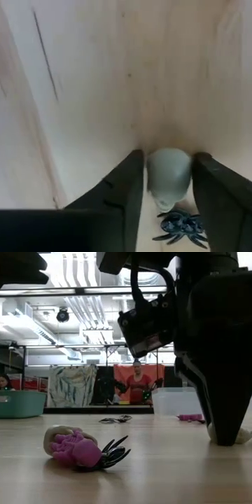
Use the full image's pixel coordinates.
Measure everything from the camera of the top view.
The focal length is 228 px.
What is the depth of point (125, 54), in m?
0.079
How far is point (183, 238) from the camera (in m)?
0.110
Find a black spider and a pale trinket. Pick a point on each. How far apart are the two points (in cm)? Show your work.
Black spider: pixel (181, 225), depth ≈ 10.5 cm
Pale trinket: pixel (168, 177), depth ≈ 9.1 cm
Gap in the image plane ≈ 2.7 cm
Depth gap = 10.5 − 9.1 = 1.4 cm
Distance = √(gap in the image plane² + depth gap²) = √(2.7² + 1.4²) = 3.0 cm
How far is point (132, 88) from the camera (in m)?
0.084
